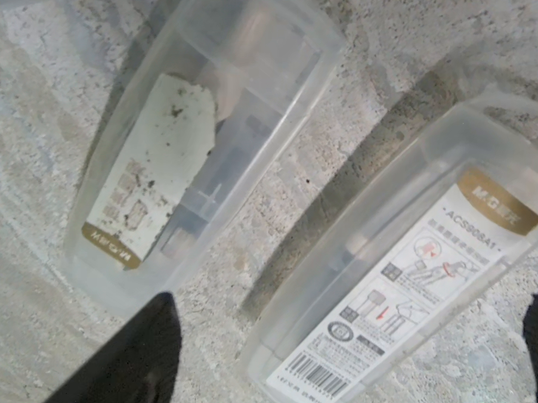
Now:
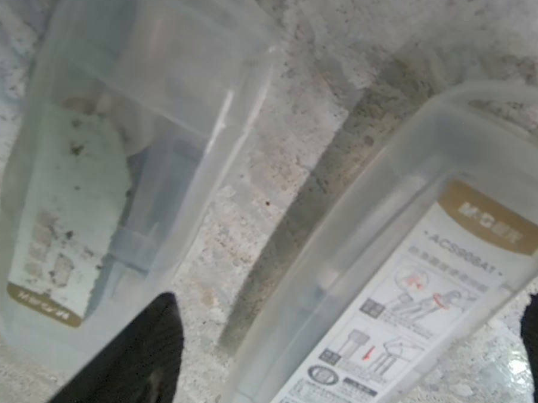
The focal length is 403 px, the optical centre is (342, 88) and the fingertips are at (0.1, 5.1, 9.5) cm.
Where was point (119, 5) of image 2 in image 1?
[220, 3]
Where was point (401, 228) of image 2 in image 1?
[424, 203]
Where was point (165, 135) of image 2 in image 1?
[240, 111]
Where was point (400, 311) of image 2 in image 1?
[414, 276]
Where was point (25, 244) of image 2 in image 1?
[111, 189]
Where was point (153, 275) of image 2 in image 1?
[209, 228]
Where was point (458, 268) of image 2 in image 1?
[466, 242]
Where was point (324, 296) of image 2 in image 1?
[351, 259]
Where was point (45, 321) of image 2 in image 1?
[107, 261]
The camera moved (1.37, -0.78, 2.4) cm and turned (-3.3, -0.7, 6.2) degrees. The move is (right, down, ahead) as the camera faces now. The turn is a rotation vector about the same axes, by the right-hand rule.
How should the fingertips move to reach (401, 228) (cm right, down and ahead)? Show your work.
Same point in image 1: (424, 203)
Lens distortion: small
With the camera's turn undone = (424, 203) rotated by (3.3, 0.7, -6.2) degrees = (439, 169)
Shift in y = 169 - 228 = -59 px
Pixels from centre = 169 - 88 = 81 px
Depth = (focal length × move down - pixels from centre × move ahead) / shift = (403 × (-0.78) - 81 × 2.4) / (-59) = (-314.34 - 194.4) / (-59) = -508.74 / (-59) = 8.6 cm
Right of the camera ≈ 1.3 cm
Down from the camera ≈ 2.8 cm
From the fingertips = (right, down, depth) - fingertips = (1.3, 2.8, 8.6) - (0.1, 5.1, 9.5) = (1.2, -2.3, -0.9) cm
Between the fingers? no
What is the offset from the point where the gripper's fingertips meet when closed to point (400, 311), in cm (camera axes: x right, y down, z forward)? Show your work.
Same point in image 1: (414, 276)
Lens distortion: small
With the camera's turn undone = (414, 276) rotated by (3.3, 0.7, -6.2) degrees = (436, 240)
Shift in y = 240 - 311 = -71 px
Pixels from centre = 240 - 88 = 152 px
Depth = (focal length × move down - pixels from centre × move ahead) / shift = (403 × (-0.78) - 152 × 2.4) / (-71) = (-314.34 - 364.8) / (-71) = -679.14 / (-71) = 9.6 cm
Right of the camera ≈ 1.4 cm
Down from the camera ≈ 5.0 cm
From the fingertips = (right, down, depth) - fingertips = (1.4, 5.0, 9.6) - (0.1, 5.1, 9.5) = (1.3, -0.1, 0.1) cm
Between the fingers? yes
